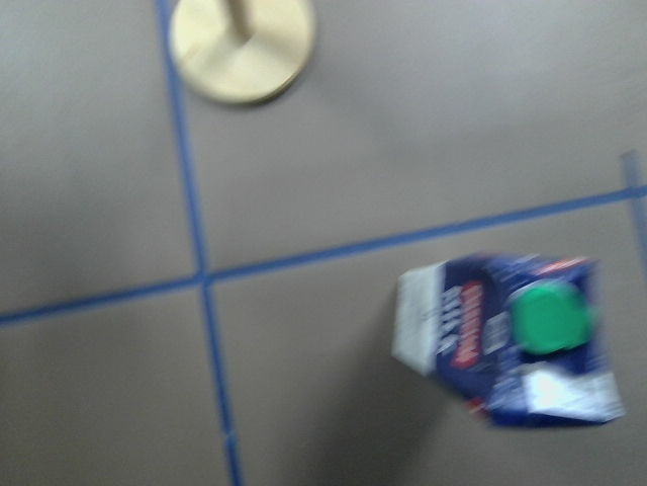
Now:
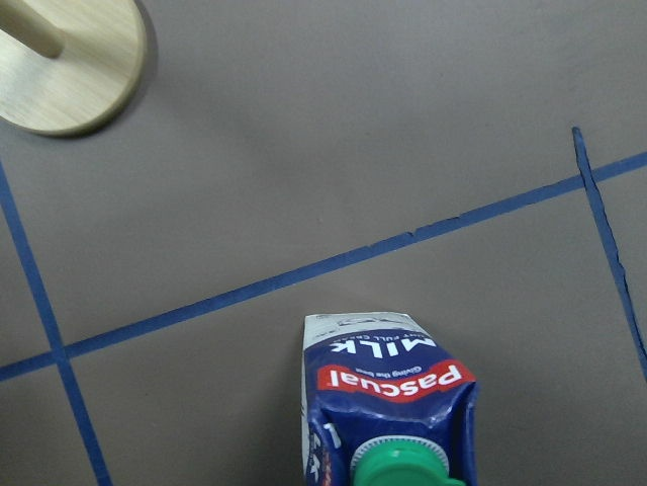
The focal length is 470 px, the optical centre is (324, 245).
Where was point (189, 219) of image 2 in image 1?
[321, 185]
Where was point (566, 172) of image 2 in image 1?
[617, 185]
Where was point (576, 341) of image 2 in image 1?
[616, 321]
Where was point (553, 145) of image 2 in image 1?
[608, 164]
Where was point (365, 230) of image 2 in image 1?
[457, 211]
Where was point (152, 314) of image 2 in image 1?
[281, 256]
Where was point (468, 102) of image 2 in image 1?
[545, 124]
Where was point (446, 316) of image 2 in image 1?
hidden
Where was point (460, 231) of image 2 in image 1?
[532, 221]
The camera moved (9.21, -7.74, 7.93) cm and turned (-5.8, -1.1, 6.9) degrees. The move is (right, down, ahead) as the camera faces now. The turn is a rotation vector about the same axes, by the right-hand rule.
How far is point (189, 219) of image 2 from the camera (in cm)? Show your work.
In image 1: (321, 185)
Lens distortion: small
Corrected for the turn = (321, 185) rotated by (5.8, 1.1, -6.9) degrees = (320, 136)
Parallax in x = 320 - 189 = 131 px
Pixels from centre = 320 - 324 = -4 px
Depth = (focal length · move right - pixels from centre · move ahead) / parallax = (470 · 9.21 - (-4) · 7.93) / 131 = (4328.7 - (-31.72)) / 131 = 4360.42 / 131 = 33.3 cm
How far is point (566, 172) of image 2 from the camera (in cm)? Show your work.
In image 1: (617, 185)
Lens distortion: small
Corrected for the turn = (617, 185) rotated by (5.8, 1.1, -6.9) degrees = (624, 98)
Parallax in y = 98 - 172 = -74 px
Pixels from centre = 98 - 245 = -147 px
Depth = (focal length · move down - pixels from centre · move ahead) / parallax = (470 · (-7.74) - (-147) · 7.93) / (-74) = (-3637.8 - (-1165.71)) / (-74) = -2472.09 / (-74) = 33.4 cm
